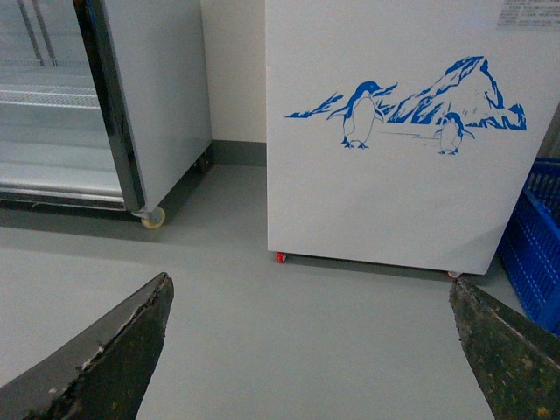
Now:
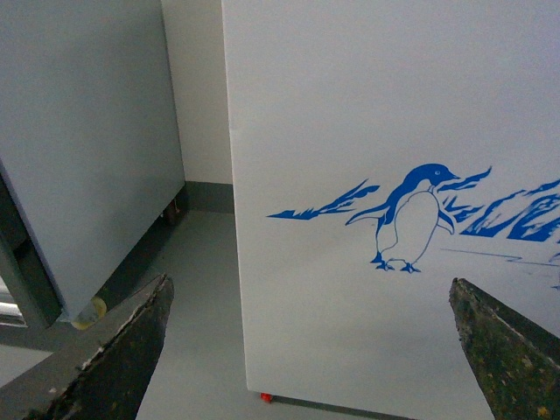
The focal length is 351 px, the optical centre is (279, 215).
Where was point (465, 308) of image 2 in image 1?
on the gripper
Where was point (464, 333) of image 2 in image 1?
on the gripper
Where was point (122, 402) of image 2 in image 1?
on the gripper
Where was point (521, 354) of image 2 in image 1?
on the gripper
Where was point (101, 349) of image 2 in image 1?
on the gripper
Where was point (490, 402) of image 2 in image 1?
on the gripper
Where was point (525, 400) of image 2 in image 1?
on the gripper
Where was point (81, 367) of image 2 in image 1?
on the gripper
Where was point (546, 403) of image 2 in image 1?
on the gripper
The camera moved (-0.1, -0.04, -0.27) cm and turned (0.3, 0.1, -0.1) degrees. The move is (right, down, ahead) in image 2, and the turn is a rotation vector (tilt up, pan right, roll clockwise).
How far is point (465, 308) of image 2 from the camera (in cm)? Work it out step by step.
In image 1: it moves with the camera, so can't triangulate
Estimated depth ≈ 9.2 cm
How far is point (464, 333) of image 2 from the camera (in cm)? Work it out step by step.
In image 1: it moves with the camera, so can't triangulate
Estimated depth ≈ 9.2 cm
